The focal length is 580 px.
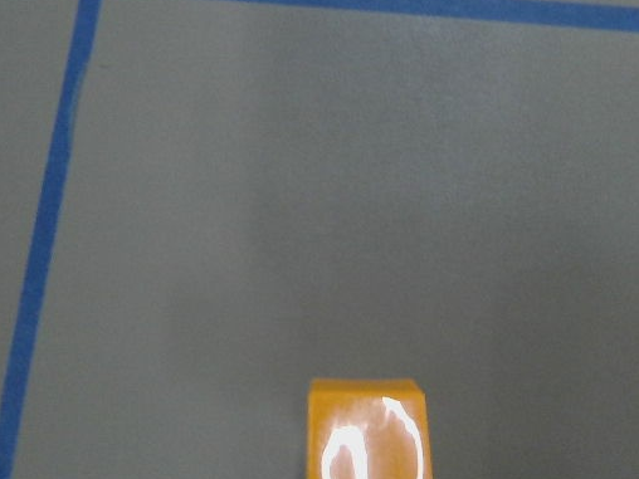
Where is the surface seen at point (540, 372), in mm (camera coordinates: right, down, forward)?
(80, 48, 212)

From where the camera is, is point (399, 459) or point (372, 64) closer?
point (399, 459)

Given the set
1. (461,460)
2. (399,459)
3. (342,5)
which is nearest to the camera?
(399,459)

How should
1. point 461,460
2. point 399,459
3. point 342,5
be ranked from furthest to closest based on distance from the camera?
point 342,5, point 461,460, point 399,459

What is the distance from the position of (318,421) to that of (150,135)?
14.1 cm

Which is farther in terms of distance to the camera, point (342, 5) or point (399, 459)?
point (342, 5)

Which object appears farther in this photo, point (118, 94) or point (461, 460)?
point (118, 94)

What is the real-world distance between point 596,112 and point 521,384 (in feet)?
0.347

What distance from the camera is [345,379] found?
0.716ft

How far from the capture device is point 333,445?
147 mm

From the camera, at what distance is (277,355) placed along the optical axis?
222 millimetres

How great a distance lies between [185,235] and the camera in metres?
0.230

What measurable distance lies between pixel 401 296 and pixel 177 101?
0.119 m

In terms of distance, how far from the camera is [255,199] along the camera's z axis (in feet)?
0.749

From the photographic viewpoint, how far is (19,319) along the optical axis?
23.3cm

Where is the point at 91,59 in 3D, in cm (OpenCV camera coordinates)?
(-9.5, -7.5, 24.1)

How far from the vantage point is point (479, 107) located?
22.3 cm

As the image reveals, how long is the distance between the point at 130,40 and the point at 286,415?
0.164 metres

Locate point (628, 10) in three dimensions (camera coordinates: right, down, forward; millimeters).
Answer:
(119, -88, 221)

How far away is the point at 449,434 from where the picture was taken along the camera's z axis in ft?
0.699

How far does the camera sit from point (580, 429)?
0.209 metres

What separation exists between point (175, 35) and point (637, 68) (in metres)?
0.182

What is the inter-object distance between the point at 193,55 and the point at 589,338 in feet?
0.617
